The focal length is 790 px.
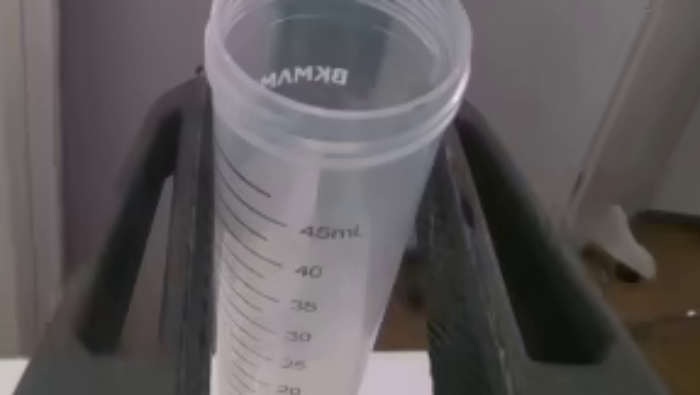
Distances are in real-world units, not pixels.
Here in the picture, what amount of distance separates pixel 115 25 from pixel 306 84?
98.2cm

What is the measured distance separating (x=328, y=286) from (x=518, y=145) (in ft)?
4.767

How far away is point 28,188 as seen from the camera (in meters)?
0.908

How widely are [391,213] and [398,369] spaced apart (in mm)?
416

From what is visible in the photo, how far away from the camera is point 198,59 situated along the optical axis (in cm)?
102.6

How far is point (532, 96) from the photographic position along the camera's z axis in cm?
147.9

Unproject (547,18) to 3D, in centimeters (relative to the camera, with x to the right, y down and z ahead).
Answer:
(33.2, -30.8, 138.7)

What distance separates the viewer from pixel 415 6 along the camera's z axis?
115mm

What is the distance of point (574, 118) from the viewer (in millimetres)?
1501

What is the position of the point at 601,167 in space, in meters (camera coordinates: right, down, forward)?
(0.468, -0.061, 1.570)

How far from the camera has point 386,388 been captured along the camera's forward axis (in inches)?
19.73

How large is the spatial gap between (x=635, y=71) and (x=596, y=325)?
1.434 m

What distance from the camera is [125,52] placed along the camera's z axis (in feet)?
3.468

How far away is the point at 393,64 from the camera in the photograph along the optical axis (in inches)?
4.83

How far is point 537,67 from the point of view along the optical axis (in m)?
1.444

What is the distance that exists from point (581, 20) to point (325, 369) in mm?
1345

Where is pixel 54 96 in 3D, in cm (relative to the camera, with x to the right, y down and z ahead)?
(-33.3, -11.4, 85.4)
